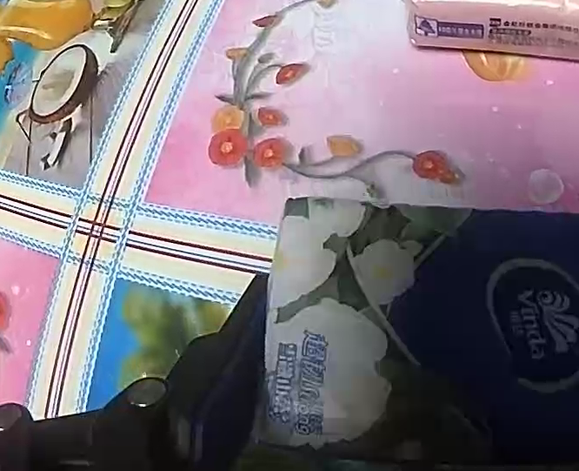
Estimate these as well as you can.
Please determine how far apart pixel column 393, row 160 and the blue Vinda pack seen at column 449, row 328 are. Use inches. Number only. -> 2
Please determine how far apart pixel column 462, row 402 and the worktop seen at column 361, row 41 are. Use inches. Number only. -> 4
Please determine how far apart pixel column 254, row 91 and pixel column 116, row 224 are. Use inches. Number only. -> 2
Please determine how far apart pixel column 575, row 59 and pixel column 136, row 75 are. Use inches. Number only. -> 6
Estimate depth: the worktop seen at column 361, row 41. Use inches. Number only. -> 6
